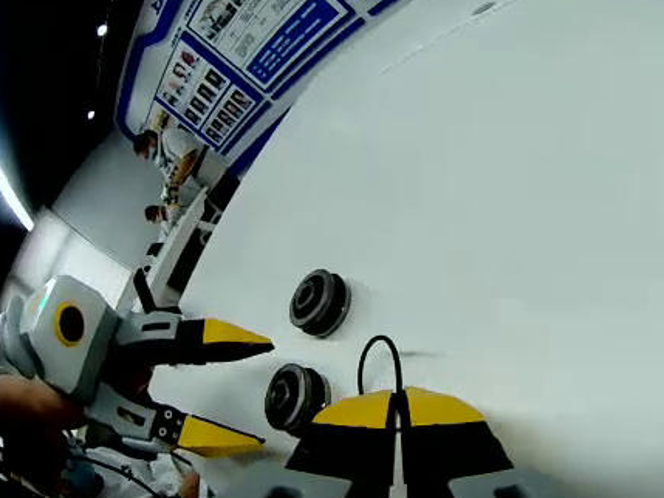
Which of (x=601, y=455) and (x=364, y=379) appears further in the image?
(x=364, y=379)

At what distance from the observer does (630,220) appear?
0.088 m

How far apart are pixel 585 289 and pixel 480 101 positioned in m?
0.178

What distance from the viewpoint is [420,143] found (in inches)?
9.74

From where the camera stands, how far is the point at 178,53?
244.9 cm

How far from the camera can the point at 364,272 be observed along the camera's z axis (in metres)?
0.208

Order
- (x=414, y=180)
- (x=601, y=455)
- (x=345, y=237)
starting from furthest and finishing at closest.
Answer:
(x=345, y=237)
(x=414, y=180)
(x=601, y=455)

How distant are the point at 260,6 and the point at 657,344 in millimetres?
2660

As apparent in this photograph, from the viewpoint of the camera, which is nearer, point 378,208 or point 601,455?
point 601,455

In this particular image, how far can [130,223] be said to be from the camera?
3.672m

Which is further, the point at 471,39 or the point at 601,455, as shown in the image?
the point at 471,39

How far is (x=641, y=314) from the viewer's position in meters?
0.071

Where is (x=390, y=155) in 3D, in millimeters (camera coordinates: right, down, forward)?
(49, -81, 272)

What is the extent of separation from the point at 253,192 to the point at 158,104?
3.429m

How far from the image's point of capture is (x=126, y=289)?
3444mm

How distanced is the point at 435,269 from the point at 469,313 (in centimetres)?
3.6

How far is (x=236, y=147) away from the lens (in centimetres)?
337.3

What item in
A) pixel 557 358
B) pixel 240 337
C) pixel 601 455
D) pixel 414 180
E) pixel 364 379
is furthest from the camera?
pixel 414 180

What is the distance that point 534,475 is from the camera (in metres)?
0.048

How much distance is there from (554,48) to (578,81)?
0.063 metres

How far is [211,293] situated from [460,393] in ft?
1.432

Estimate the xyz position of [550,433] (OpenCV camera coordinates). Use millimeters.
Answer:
(68, 64, 78)

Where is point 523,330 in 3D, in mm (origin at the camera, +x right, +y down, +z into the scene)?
(72, 32, 107)
